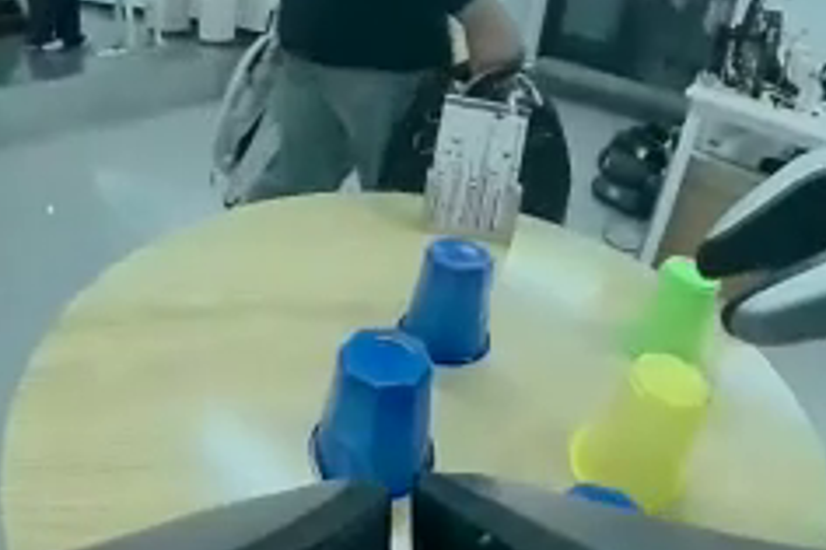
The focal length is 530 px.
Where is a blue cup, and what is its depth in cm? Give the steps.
Pixel: (442, 320)
Edge pixels: (442, 362), (449, 240)
Span in pixels = √((449 - 442)² + (362 - 240)²) = 122 px
True span ≈ 9.0 cm
Distance from the camera = focal length · true span / span in pixels = 530 · 9.0 / 122 = 39.1 cm
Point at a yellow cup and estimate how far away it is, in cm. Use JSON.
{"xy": [638, 443], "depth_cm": 26.5}
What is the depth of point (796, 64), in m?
2.411
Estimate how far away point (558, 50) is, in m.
4.938
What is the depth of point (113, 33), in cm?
363.5
